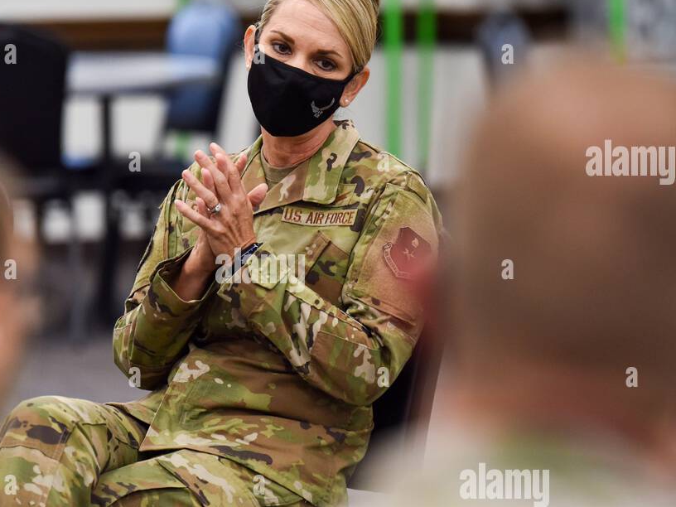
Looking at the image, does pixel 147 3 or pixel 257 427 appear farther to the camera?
pixel 147 3

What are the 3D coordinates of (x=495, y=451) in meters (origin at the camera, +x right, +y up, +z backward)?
(0.08, -0.10, -1.43)

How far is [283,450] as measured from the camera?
3.45m

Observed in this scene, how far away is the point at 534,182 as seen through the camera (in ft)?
4.72

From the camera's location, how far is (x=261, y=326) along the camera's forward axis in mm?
3427

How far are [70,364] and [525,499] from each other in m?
7.68

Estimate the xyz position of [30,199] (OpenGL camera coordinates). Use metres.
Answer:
(-1.03, 0.18, -9.17)

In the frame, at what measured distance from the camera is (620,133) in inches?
58.4

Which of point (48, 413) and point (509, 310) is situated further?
point (48, 413)

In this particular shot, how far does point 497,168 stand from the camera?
145 cm

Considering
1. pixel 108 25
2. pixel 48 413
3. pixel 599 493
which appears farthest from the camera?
pixel 108 25

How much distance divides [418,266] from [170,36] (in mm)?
7967

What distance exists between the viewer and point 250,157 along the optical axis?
382 cm

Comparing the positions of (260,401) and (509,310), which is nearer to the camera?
(509,310)

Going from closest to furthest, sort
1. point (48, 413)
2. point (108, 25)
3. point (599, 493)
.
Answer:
point (599, 493), point (48, 413), point (108, 25)

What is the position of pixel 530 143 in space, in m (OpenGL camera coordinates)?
(0.10, 0.06, -1.45)

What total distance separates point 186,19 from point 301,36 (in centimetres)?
745

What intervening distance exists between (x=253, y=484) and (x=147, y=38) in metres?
10.2

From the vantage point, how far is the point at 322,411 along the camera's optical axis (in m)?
3.53

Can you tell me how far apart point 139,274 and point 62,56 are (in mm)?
5211

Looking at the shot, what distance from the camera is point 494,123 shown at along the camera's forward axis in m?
1.47

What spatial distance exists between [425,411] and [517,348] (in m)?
2.08

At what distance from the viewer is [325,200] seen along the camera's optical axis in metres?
3.59
